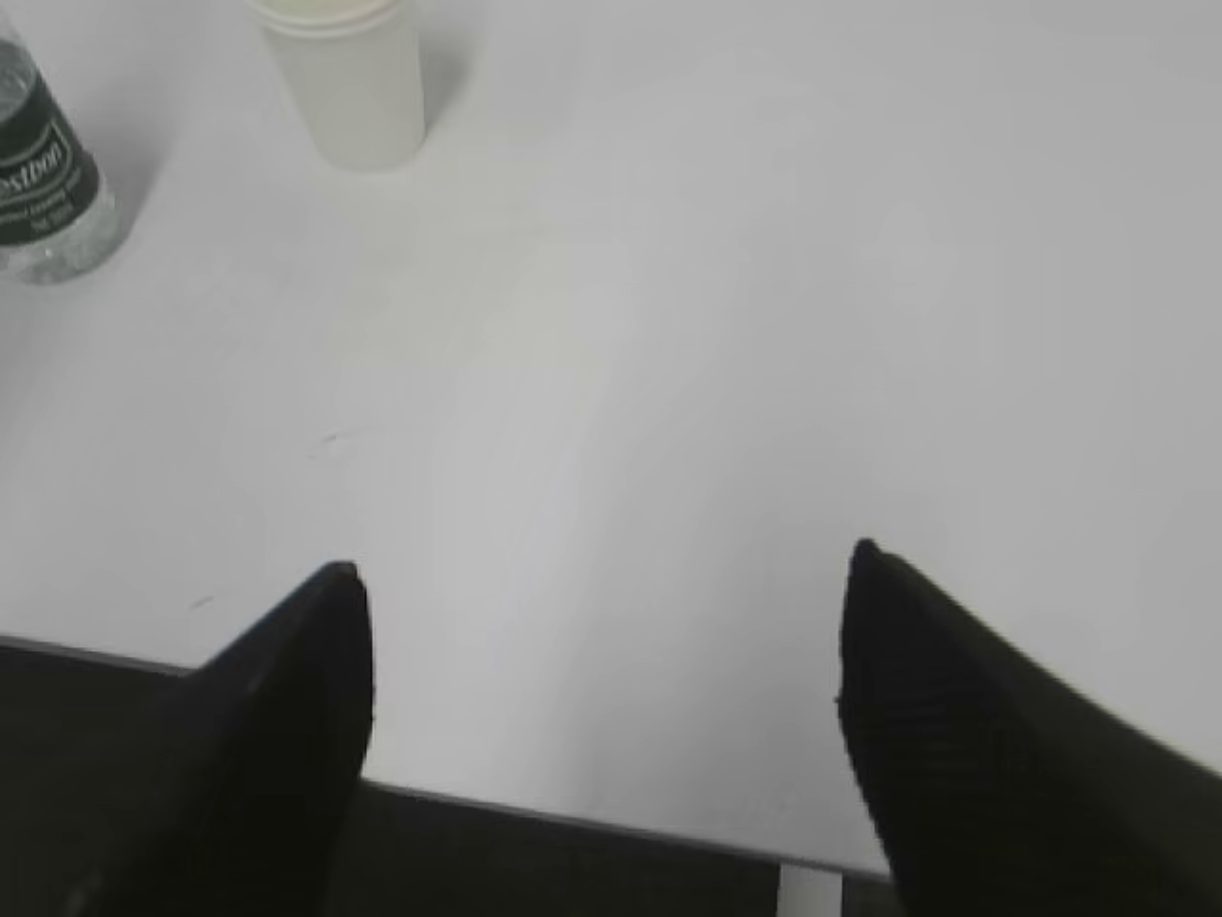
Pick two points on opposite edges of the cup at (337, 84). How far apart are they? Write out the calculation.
Real span ≈ 5.4 cm
Edges: (288, 87), (421, 79)
Span in pixels = √((421 − 288)² + (87 − 79)²) = 133 px
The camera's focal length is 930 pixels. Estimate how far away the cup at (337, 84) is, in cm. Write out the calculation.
Distance from the camera = focal length × real span ÷ span in pixels = 930 × 5.4 ÷ 133 = 37.8 cm
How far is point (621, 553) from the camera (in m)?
0.345
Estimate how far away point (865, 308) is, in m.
0.397
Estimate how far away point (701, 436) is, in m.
0.368
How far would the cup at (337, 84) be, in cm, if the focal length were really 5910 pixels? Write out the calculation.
Distance from the camera = focal length × real span ÷ span in pixels = 5910 × 5.4 ÷ 133 = 240.0 cm
